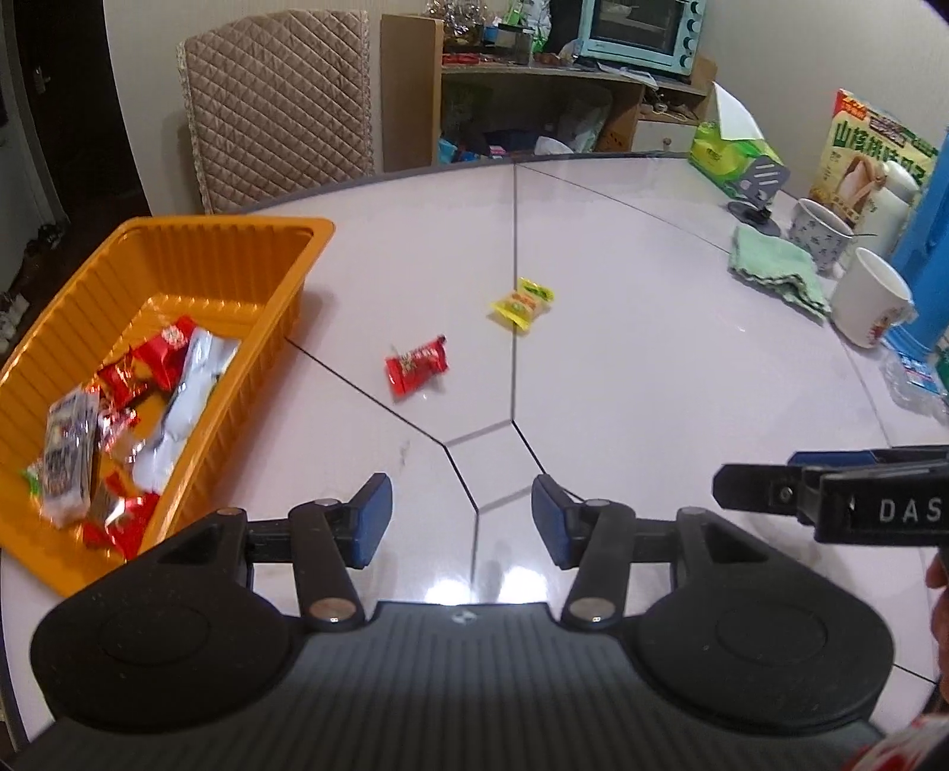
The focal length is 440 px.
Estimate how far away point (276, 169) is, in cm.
89.4
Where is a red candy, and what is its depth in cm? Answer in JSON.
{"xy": [410, 370], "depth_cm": 26.6}
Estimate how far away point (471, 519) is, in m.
0.224
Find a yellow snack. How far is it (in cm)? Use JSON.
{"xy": [528, 300], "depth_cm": 31.7}
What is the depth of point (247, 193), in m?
0.898
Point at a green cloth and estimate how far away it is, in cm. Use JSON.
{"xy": [766, 261], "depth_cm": 37.9}
